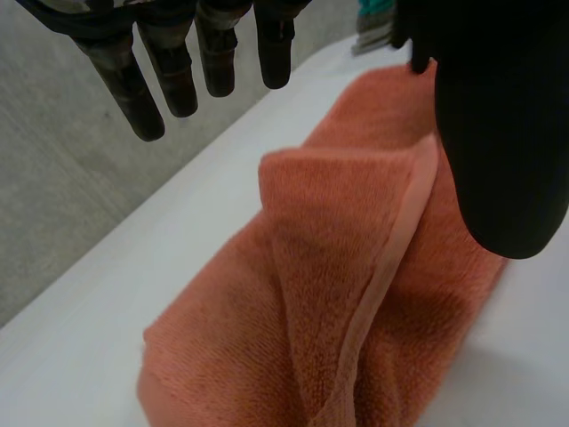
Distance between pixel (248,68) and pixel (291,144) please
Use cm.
42.0 centimeters
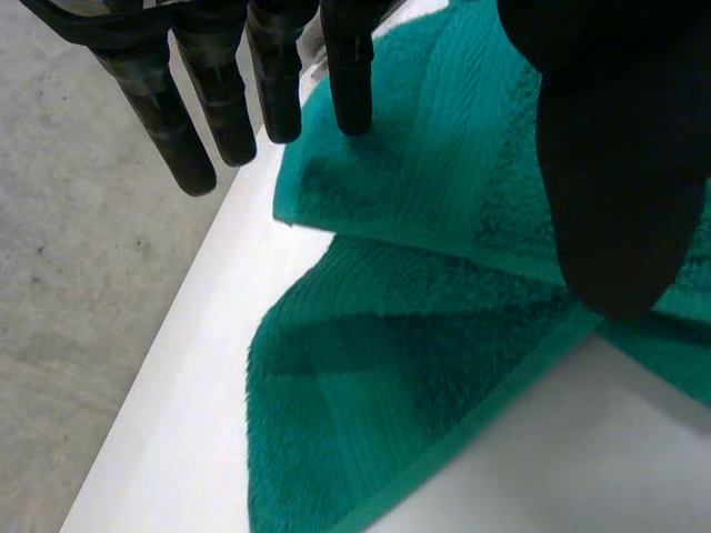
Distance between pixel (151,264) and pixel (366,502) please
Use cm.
55.0 centimeters
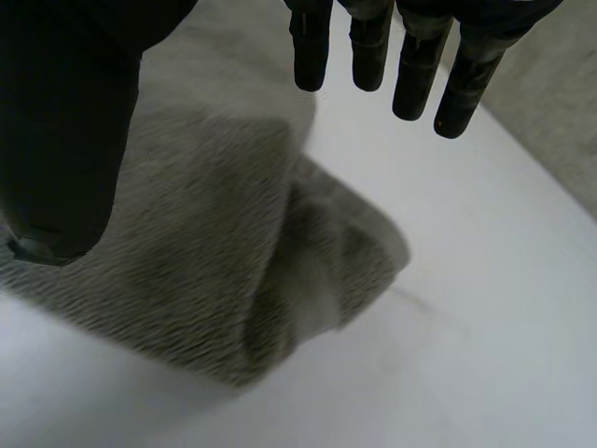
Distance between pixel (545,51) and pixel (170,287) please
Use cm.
68.1 centimeters
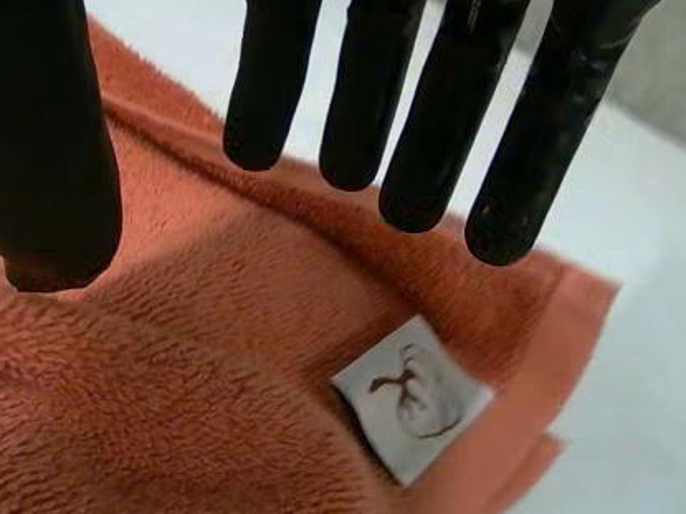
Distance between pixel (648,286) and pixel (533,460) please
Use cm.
16.1 centimeters
